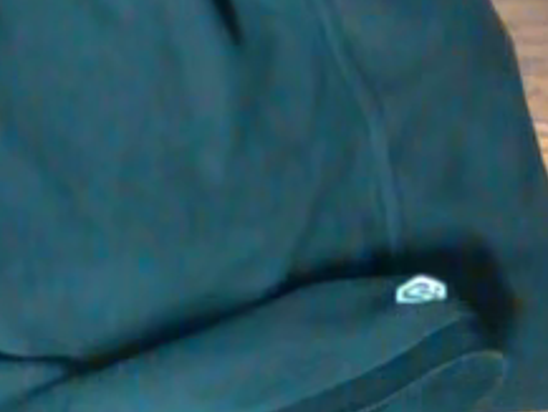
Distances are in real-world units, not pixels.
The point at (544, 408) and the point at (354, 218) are 102 mm apart.
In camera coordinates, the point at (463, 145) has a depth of 338 mm.
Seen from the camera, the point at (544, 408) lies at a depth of 329 mm.
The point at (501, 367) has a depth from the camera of 291 mm.
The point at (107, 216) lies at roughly 339 mm from the camera.
